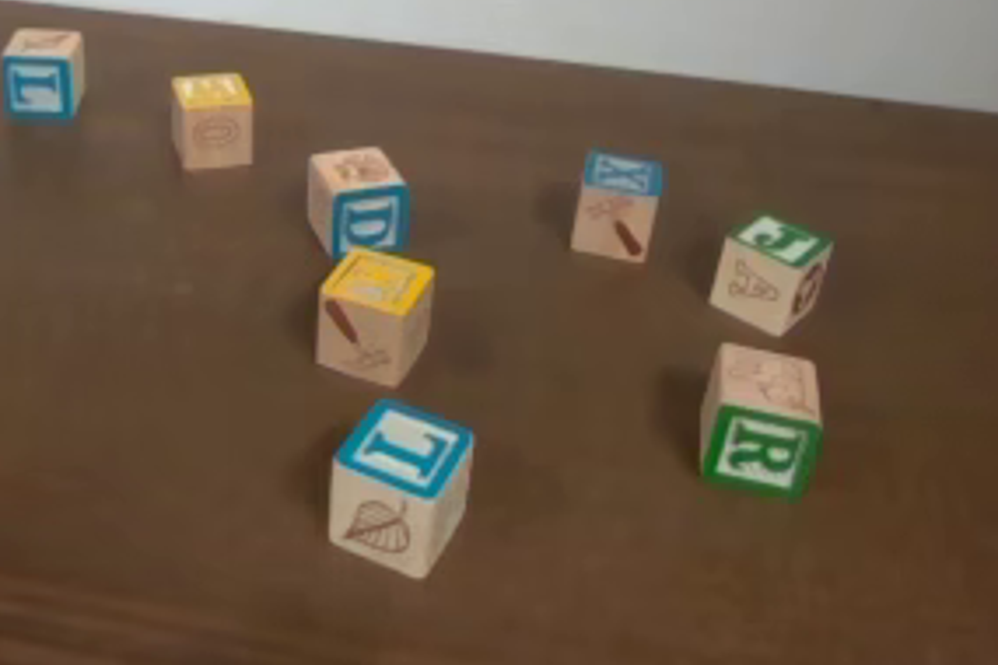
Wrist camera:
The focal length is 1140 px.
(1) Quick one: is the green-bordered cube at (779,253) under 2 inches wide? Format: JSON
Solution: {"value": true}
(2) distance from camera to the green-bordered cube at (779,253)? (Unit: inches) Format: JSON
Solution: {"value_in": 16.5}
